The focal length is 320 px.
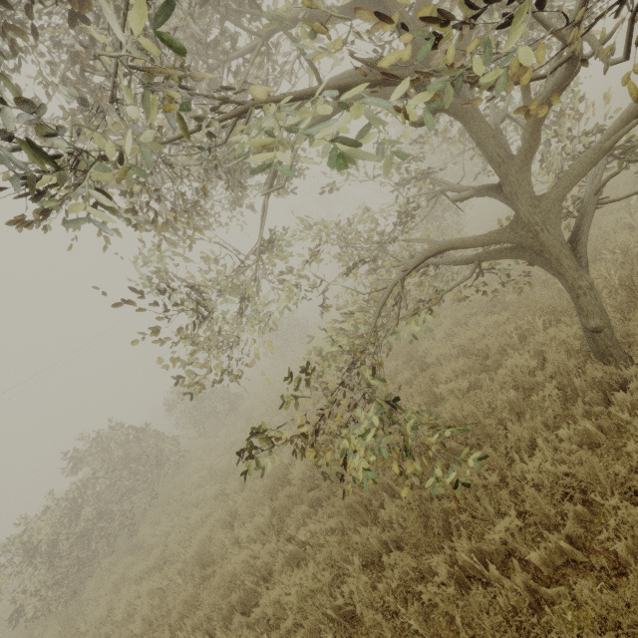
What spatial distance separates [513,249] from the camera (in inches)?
157

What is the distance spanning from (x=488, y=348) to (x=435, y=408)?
6.16ft

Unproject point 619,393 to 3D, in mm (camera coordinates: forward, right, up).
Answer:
(3729, 3513, -868)

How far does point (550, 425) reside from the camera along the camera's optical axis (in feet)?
13.8

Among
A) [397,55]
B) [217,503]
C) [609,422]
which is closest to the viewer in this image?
[397,55]

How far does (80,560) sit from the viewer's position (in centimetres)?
945

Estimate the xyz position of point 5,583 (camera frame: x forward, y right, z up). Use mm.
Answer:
(8289, -8147, -6877)

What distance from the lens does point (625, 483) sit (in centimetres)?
295

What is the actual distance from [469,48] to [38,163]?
1.94 meters

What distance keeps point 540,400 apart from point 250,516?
19.7ft

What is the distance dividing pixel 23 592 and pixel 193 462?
5251 mm

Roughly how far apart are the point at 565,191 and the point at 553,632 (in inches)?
159

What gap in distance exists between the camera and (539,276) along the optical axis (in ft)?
22.8

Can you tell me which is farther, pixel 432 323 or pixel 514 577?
pixel 432 323

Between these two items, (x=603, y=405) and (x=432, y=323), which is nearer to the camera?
(x=603, y=405)

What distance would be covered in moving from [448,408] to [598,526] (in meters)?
2.08

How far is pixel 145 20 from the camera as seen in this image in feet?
3.95

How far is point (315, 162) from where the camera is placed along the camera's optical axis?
6023 millimetres

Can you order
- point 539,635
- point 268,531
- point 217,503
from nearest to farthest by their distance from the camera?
point 539,635, point 268,531, point 217,503

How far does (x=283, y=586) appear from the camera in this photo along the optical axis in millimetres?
4059

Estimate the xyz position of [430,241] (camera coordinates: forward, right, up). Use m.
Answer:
(4.01, 1.40, 0.97)

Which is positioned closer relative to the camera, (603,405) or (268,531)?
(603,405)
